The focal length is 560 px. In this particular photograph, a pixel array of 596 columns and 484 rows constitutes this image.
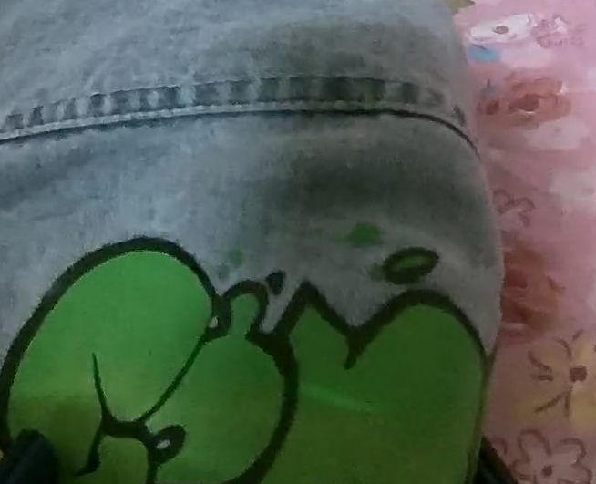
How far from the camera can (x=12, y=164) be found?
0.445 feet

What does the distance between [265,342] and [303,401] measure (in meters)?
0.013

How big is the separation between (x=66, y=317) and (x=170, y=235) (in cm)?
3.0

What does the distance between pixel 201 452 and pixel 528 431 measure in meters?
0.078

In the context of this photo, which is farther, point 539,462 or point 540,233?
point 540,233

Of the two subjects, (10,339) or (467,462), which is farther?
(10,339)

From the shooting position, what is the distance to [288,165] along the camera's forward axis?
114 millimetres

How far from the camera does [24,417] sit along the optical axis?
0.106 metres

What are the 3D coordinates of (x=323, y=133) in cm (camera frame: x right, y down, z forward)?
(0.5, -2.3, 11.6)

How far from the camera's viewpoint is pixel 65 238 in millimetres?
124

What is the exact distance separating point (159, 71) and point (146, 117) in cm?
1.3

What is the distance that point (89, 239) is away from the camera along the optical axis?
122 millimetres

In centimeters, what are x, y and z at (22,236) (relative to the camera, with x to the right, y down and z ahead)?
(-7.0, -0.2, 13.0)

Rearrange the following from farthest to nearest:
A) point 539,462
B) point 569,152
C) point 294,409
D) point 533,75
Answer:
1. point 533,75
2. point 569,152
3. point 539,462
4. point 294,409

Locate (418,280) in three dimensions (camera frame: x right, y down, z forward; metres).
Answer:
(0.023, 0.007, 0.103)

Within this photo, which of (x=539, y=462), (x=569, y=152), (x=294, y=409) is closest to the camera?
(x=294, y=409)

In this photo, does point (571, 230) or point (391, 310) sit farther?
point (571, 230)

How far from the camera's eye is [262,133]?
119 millimetres

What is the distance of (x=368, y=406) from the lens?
0.300ft

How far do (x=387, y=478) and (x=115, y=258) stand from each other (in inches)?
2.84

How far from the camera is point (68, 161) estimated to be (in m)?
0.133

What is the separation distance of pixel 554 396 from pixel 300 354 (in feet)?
0.234

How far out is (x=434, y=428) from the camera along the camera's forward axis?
0.304 feet
